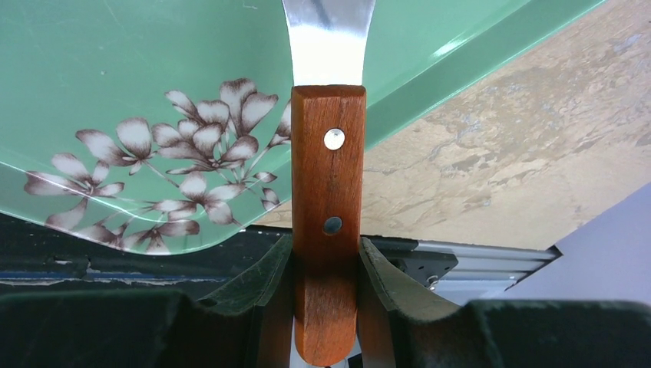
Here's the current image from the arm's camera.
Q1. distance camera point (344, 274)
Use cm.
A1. Somewhere near 11.8cm.

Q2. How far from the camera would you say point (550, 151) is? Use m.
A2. 0.265m or so.

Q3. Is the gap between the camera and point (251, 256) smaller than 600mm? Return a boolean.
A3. True

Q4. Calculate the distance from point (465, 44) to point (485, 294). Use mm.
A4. Best guess: 430mm.

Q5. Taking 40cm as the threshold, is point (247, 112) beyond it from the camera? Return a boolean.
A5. False

